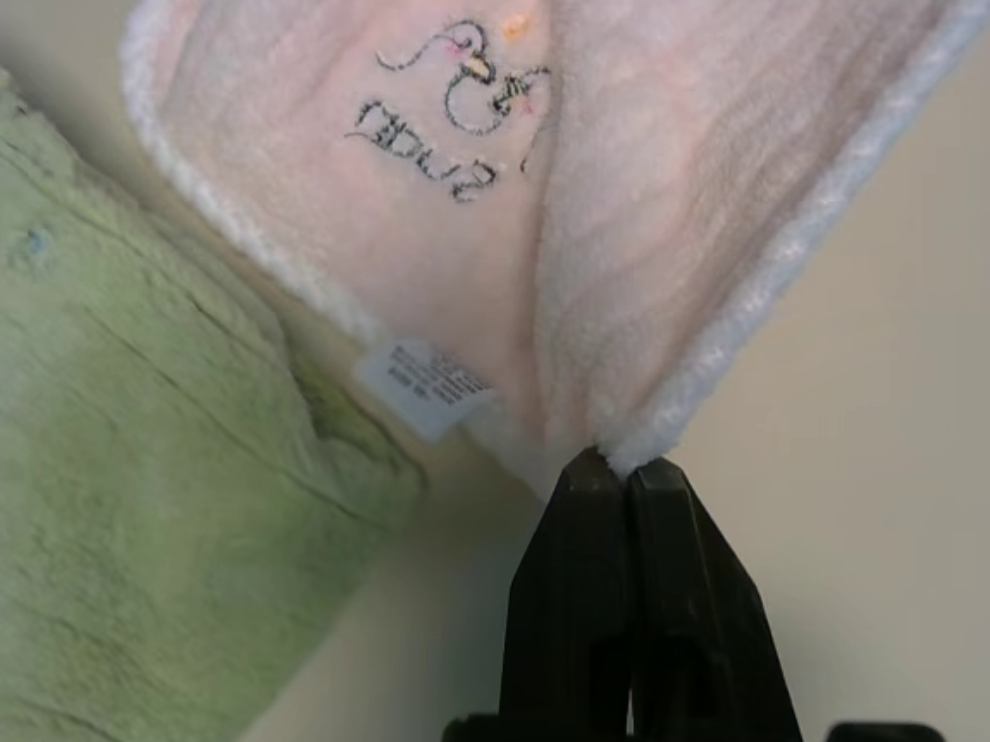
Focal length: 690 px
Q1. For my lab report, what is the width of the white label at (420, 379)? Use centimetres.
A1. Close to 2 cm.

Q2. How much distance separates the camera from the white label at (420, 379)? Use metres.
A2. Its depth is about 0.17 m.

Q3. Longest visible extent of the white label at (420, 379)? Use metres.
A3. About 0.03 m, I think.

